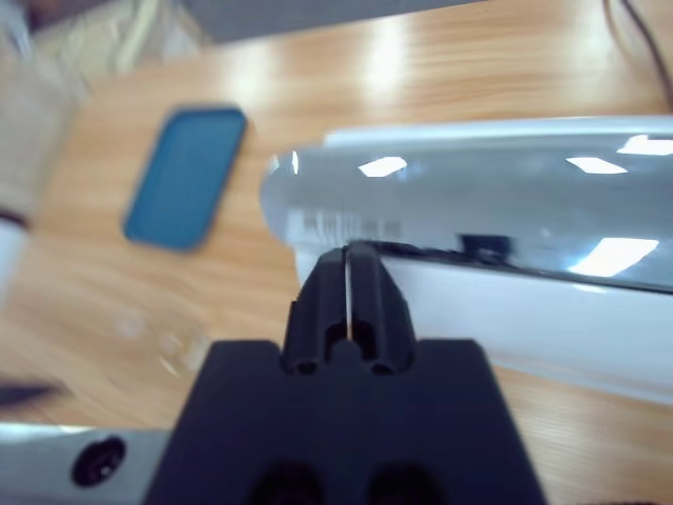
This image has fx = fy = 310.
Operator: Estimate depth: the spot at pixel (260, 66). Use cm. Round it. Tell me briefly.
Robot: Seen from the camera, the spot at pixel (260, 66) lies at a depth of 50 cm.
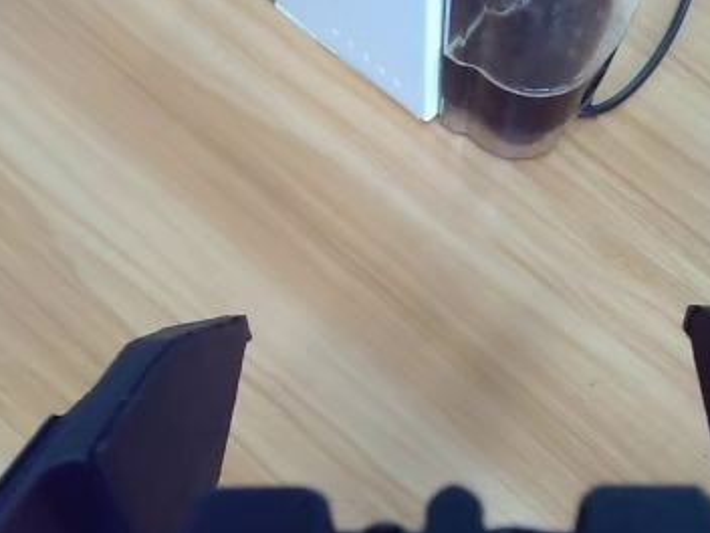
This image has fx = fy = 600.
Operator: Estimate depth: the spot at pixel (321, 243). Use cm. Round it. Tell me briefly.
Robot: Seen from the camera, the spot at pixel (321, 243) lies at a depth of 36 cm.
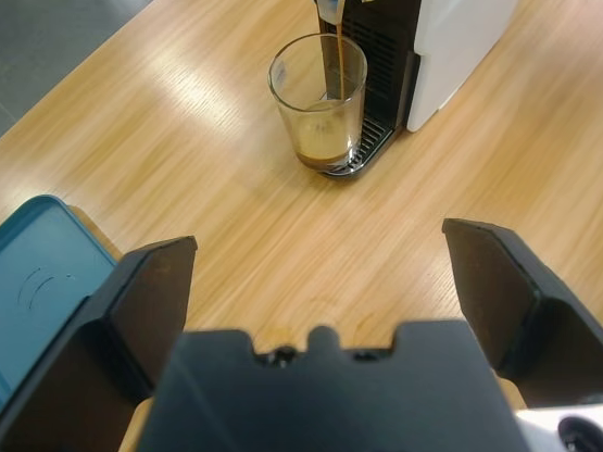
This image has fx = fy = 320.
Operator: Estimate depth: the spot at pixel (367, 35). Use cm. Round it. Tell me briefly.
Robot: Seen from the camera, the spot at pixel (367, 35) lies at a depth of 25 cm.
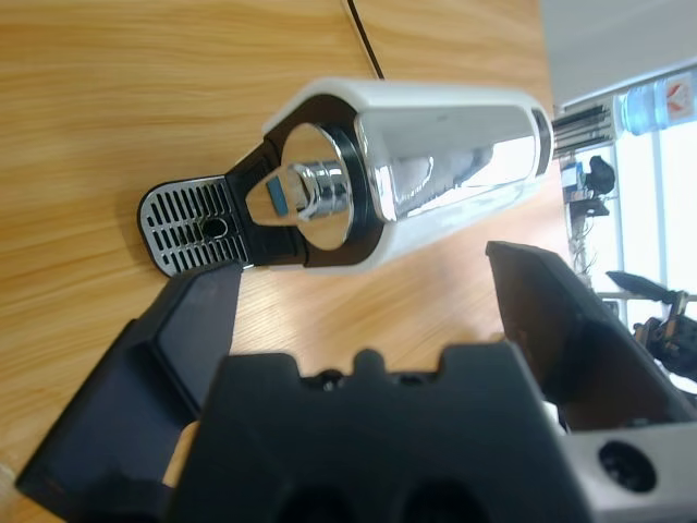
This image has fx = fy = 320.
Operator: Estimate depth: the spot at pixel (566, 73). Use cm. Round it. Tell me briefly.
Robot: Seen from the camera, the spot at pixel (566, 73) lies at a depth of 163 cm.
